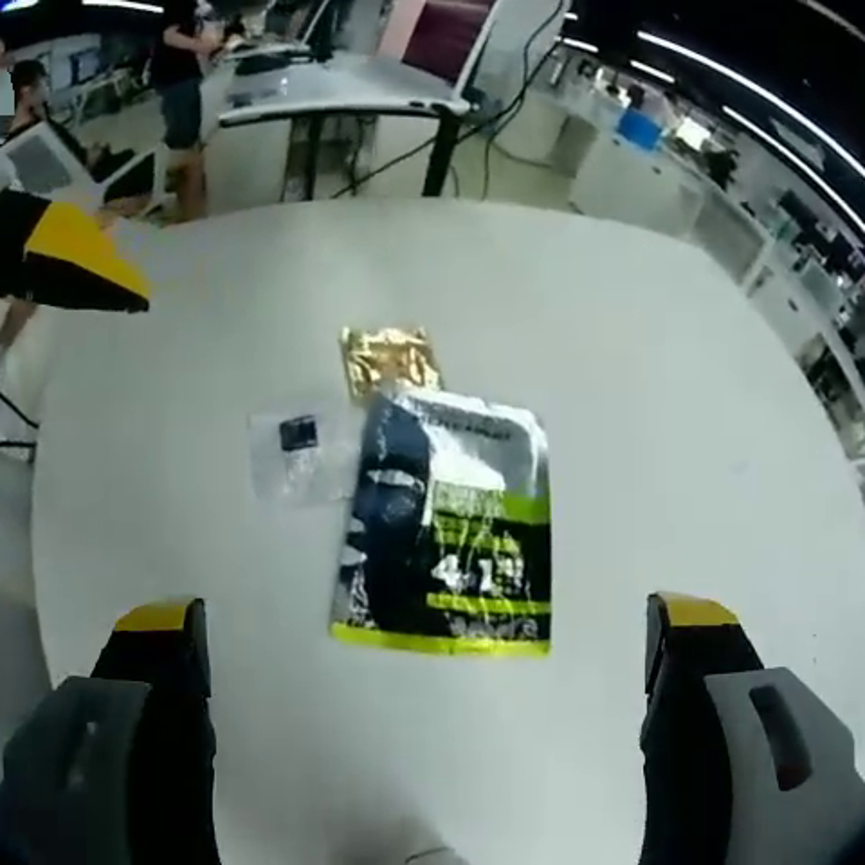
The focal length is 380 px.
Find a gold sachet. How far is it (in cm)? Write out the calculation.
Pixel: (390, 359)
Edges: (342, 365), (433, 354)
Size in the image = √((433 − 342)² + (365 − 354)²) = 92 px
Physical size ≈ 6.6 cm
Distance = focal length × physical size ÷ size in the image = 380 × 6.6 ÷ 92 = 27.3 cm
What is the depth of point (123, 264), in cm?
7.8
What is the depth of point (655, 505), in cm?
25.0
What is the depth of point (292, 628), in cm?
16.4
